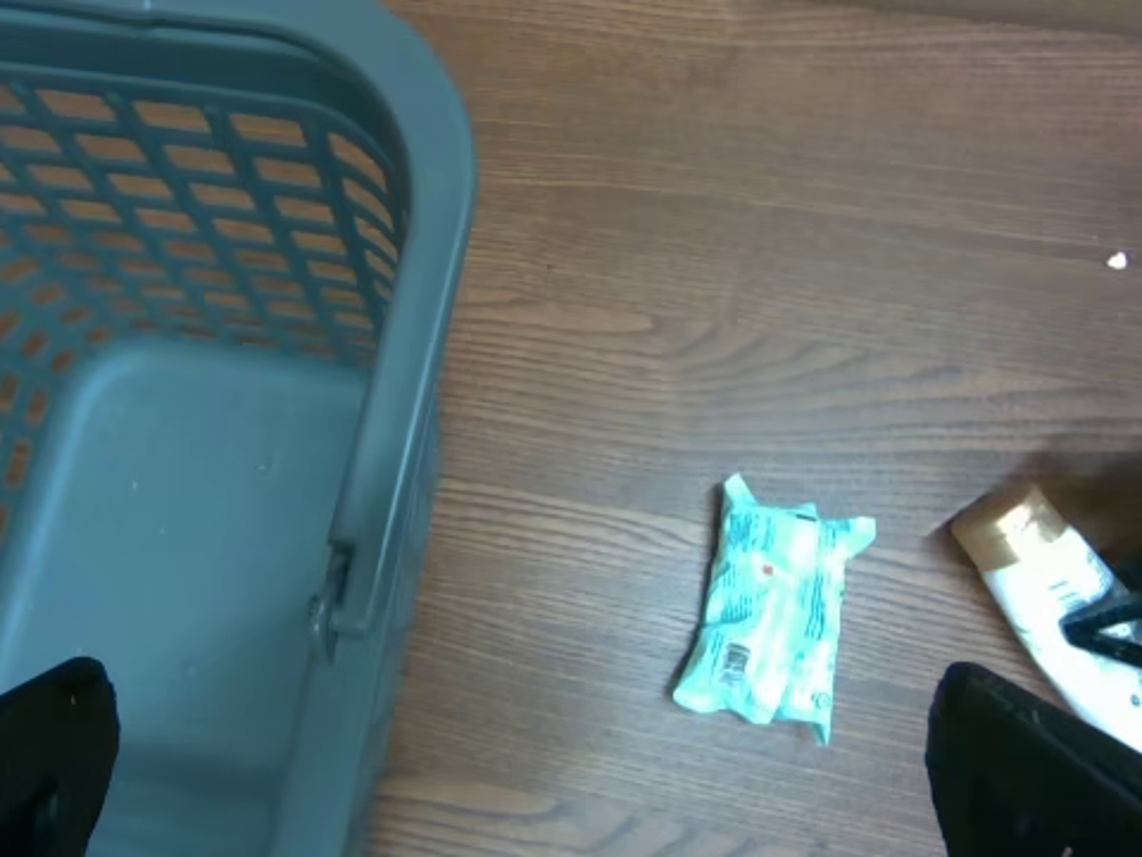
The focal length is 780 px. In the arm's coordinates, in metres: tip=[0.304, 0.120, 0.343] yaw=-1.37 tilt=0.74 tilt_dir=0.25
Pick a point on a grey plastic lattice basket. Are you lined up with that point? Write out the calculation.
Grey plastic lattice basket: at (110, 210)
Spot straight below the gripper: (535, 664)
Offset right in the picture ≈ -0.179 m
Offset up in the picture ≈ 0.185 m
Picture right, in the arm's axes = (cos(yaw), sin(yaw)) = (cos(-1.37), sin(-1.37)) = (0.199, -0.980)
Picture up, in the arm's axes = (-sin(yaw), cos(yaw)) = (0.980, 0.199)
Move = offset right × picture right + offset up × picture up = -0.179 × (0.199, -0.980) + 0.185 × (0.980, 0.199) = (0.146, 0.212) m
Target = tip + move = (0.304, 0.120) + (0.146, 0.212) = (0.450, 0.332) m
Distance to move = √(0.146² + 0.212²) = 0.257 m
Lined up (within 0.02 m)? 0.257 ≥ 0.02, so no
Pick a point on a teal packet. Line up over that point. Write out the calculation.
Teal packet: at (760, 670)
Spot straight below the gripper: (535, 664)
Offset right in the picture ≈ 0.116 m
Offset up in the picture ≈ -0.001 m
Picture right, in the arm's axes = (cos(yaw), sin(yaw)) = (cos(-1.37), sin(-1.37)) = (0.199, -0.980)
Picture up, in the arm's axes = (-sin(yaw), cos(yaw)) = (0.980, 0.199)
Move = offset right × picture right + offset up × picture up = 0.116 × (0.199, -0.980) + (-0.001) × (0.980, 0.199) = (0.022, -0.114) m
Target = tip + move = (0.304, 0.120) + (0.022, -0.114) = (0.326, 0.006) m
Distance to move = √(0.022² + (-0.114)²) = 0.116 m
Lined up already (within 0.02 m)? 0.116 ≥ 0.02, so no
